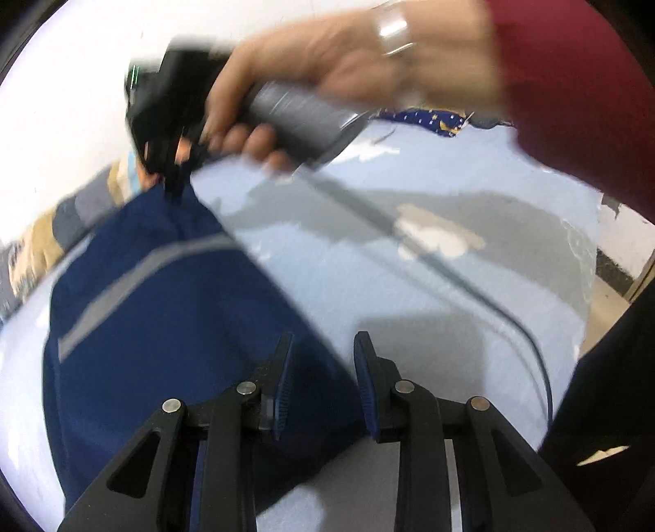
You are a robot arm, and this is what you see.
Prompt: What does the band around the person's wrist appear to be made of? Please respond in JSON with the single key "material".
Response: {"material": "metal"}

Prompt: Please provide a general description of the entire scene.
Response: A person in a dark red sleeve holds a black handheld device with a cable above a bed, and the device meets the top of a dark navy piece of fabric with a grey stripe. The bed is covered in pale blue patterned bedding, with a multicoloured patterned fabric at the left. A pair of black gripper jaws is visible in the foreground.

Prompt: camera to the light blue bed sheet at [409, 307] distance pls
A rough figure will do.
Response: 7 inches.

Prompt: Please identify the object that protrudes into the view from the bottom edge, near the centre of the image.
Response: It is a black two-jawed gripper.

